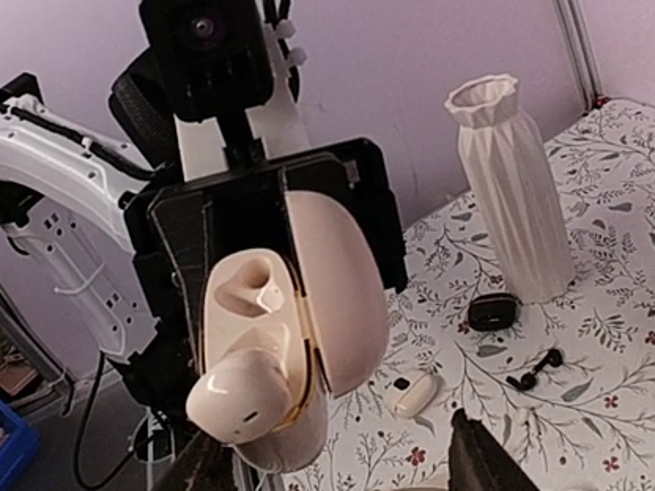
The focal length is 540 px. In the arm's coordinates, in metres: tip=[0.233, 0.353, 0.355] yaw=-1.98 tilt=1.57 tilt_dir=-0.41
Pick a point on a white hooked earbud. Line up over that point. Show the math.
White hooked earbud: pixel (241, 400)
Where the gripper would land: (339, 448)
Error right in the image ≈ -0.005 m
Error up in the image ≈ -0.006 m, ignoring height (the point only appears above the landing spot because of the viewpoint)
Image right, in the arm's axes = (cos(yaw), sin(yaw)) = (cos(-1.98), sin(-1.98)) = (-0.398, -0.917)
Image up, in the arm's axes = (-sin(yaw), cos(yaw)) = (0.917, -0.398)
Move = error right * image right + error up * image up = -0.005 * (-0.398, -0.917) + (-0.006) * (0.917, -0.398) = (-0.004, 0.007) m
Target = tip + move = (0.233, 0.353) + (-0.004, 0.007) = (0.229, 0.360) m
Distance to move = sqrt((-0.004)^2 + 0.007^2) = 0.008 m
Lined up already (within 0.02 m)? 0.008 < 0.02, so yes
